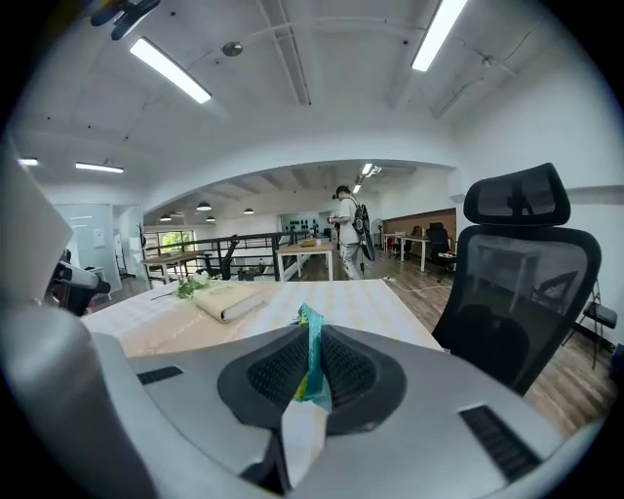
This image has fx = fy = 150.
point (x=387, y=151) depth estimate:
2.19 metres
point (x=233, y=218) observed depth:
4.91 metres
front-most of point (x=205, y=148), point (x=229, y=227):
point (x=205, y=148)
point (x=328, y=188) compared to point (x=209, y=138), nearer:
point (x=209, y=138)
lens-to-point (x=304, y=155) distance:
2.39 metres
